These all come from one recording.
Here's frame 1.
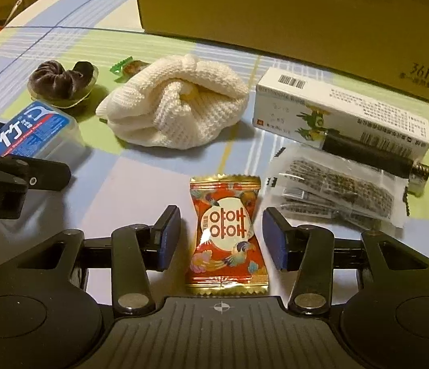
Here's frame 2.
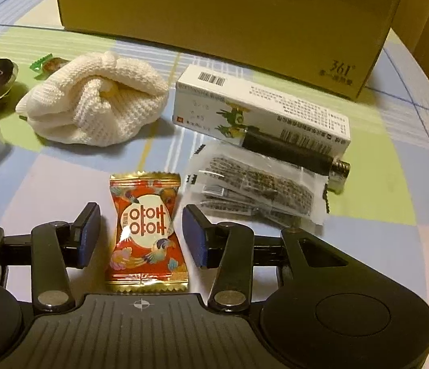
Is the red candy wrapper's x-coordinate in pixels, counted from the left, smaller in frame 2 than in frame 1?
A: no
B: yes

B

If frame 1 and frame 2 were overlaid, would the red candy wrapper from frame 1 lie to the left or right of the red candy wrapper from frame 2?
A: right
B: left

A

